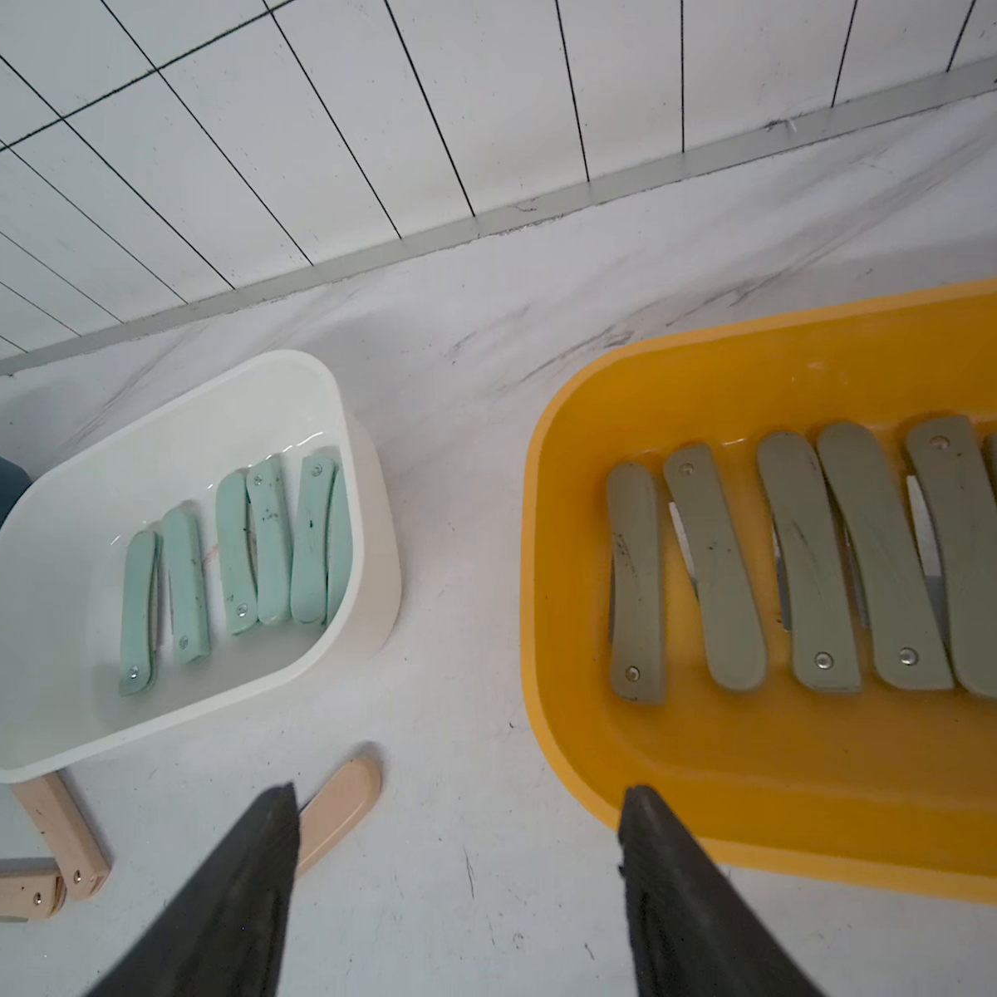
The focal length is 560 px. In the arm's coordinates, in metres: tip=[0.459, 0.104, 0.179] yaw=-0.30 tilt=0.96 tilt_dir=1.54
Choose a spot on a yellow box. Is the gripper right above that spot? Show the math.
Yellow box: at (561, 692)
Spot straight below the gripper: (570, 803)
Offset right in the image ~ -0.004 m
Offset up in the image ~ 0.033 m
Image right, in the arm's axes = (cos(yaw), sin(yaw)) = (cos(-0.30), sin(-0.30)) = (0.955, -0.296)
Image up, in the arm's axes = (-sin(yaw), cos(yaw)) = (0.296, 0.955)
Move = offset right * image right + offset up * image up = -0.004 * (0.955, -0.296) + 0.033 * (0.296, 0.955) = (0.006, 0.033) m
Target = tip + move = (0.459, 0.104) + (0.006, 0.033) = (0.465, 0.137) m
Length of the move = sqrt(0.006**2 + 0.033**2) = 0.034 m
Lined up (within 0.02 m)? 0.034 >= 0.02, so no
